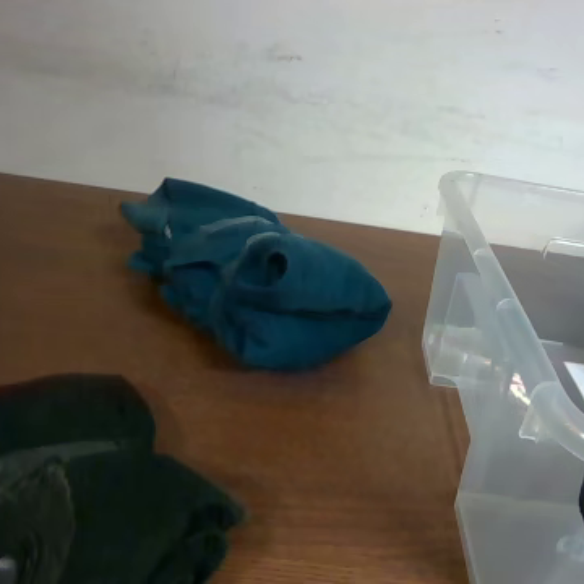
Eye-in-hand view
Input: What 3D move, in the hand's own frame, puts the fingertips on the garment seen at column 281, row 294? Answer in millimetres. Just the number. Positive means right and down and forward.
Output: [-34, 86, 251]
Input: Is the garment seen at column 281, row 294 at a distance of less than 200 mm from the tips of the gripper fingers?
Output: No
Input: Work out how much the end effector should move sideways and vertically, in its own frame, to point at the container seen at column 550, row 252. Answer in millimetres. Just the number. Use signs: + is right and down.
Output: [173, 82]
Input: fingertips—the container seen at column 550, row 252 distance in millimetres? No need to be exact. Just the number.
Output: 372
